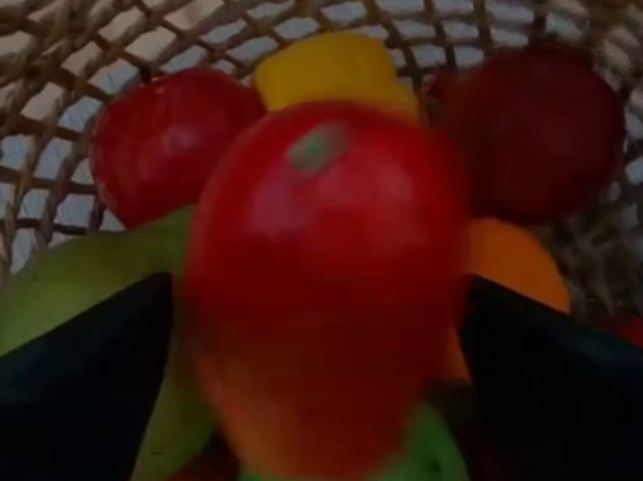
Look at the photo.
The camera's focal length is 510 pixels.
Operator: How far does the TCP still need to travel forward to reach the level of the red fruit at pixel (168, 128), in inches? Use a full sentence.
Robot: Counting only the direction the gripper points, the red fruit at pixel (168, 128) is ahead of the jaw tips by 3.5 inches.
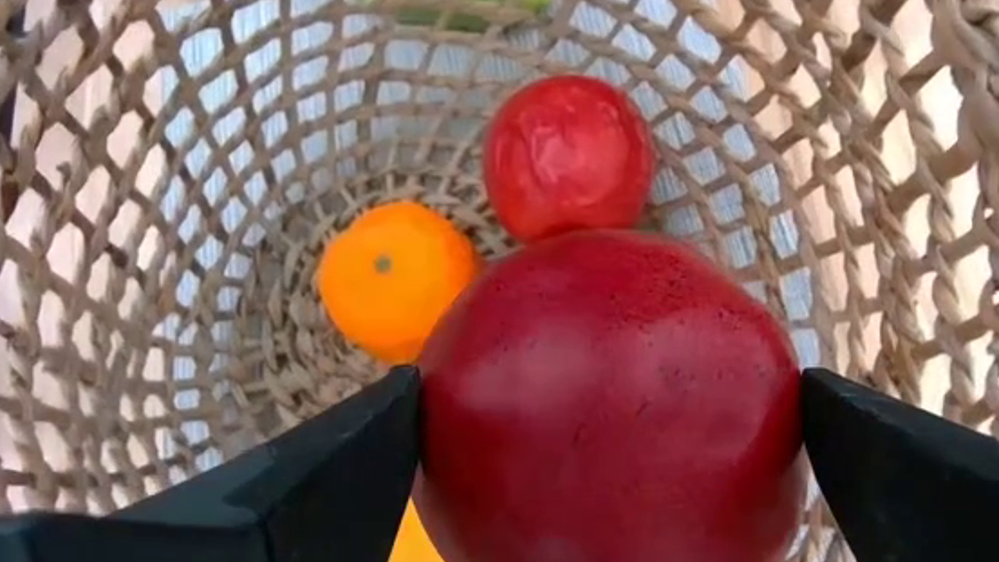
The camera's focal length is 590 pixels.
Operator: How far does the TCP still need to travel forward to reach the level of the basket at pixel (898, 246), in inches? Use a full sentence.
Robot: Counting only the direction the gripper points, the basket at pixel (898, 246) is ahead of the jaw tips by 3.2 inches.
